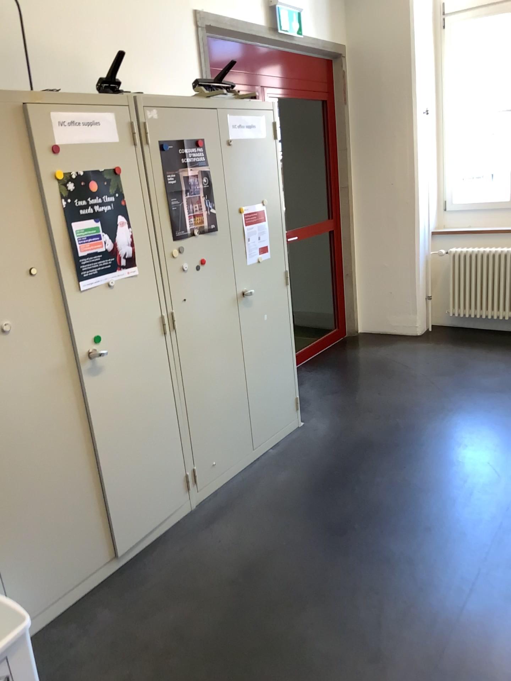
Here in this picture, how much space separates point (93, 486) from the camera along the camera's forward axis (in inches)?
90.0

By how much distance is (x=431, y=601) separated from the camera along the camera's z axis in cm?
203

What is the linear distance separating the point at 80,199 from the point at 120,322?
20.2 inches

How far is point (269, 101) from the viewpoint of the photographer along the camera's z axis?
3027 millimetres

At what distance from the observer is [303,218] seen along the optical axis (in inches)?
191

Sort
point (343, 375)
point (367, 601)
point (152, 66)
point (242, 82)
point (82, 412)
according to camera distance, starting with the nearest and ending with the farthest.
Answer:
point (367, 601)
point (82, 412)
point (152, 66)
point (242, 82)
point (343, 375)

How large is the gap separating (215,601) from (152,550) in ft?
1.45

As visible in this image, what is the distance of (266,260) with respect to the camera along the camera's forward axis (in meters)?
3.12

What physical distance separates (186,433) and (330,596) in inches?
39.5

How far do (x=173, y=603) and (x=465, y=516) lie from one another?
4.29ft

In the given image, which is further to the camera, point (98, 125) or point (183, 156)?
point (183, 156)

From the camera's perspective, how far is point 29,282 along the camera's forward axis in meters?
1.96

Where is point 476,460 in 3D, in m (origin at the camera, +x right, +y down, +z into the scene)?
(1.15, 0.66, 2.93)

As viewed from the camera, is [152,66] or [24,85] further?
[152,66]

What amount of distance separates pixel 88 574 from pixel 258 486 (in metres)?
0.94

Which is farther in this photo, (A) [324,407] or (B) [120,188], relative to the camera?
(A) [324,407]

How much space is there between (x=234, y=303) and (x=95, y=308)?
92cm

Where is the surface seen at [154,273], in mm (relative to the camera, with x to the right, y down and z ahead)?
(-434, -256, 2445)

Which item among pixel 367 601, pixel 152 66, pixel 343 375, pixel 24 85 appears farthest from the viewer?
pixel 343 375

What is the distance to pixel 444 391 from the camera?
3.84 meters

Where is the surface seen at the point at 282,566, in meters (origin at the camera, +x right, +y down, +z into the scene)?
(0.11, 0.95, 2.29)

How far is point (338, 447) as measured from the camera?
322 centimetres

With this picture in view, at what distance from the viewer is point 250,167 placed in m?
2.96
